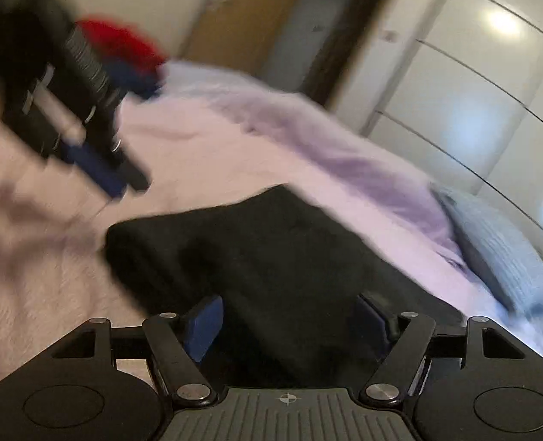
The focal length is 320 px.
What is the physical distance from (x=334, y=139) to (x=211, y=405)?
2.313ft

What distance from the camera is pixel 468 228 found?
618mm

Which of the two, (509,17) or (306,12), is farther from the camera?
(306,12)

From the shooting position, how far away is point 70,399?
0.159 ft

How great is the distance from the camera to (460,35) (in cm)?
158.4

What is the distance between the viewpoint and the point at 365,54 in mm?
1868

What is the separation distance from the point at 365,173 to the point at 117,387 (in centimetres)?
70.5

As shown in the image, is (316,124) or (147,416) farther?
(316,124)

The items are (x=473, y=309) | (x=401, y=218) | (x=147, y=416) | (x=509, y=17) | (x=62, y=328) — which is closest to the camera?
(x=147, y=416)

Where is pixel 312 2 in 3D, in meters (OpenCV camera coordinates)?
(0.359, -2.078, 2.522)

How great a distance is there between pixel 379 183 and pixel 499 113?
5.280 ft

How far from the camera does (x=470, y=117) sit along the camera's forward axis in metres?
1.677

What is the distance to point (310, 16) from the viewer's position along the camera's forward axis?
101.85 inches

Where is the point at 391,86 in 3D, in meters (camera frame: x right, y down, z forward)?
(0.781, -0.893, 1.878)

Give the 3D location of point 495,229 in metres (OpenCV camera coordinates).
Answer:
(0.483, 0.019, 0.572)

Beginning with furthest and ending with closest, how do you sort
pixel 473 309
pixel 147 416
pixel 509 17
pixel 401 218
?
1. pixel 509 17
2. pixel 401 218
3. pixel 473 309
4. pixel 147 416

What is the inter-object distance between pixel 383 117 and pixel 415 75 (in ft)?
1.200

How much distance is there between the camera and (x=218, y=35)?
1.798m

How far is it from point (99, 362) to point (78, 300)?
4.73 inches

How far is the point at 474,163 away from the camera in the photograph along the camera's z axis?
172.4cm

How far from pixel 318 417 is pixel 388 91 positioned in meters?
2.183

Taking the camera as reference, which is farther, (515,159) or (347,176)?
(515,159)

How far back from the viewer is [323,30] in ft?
8.451
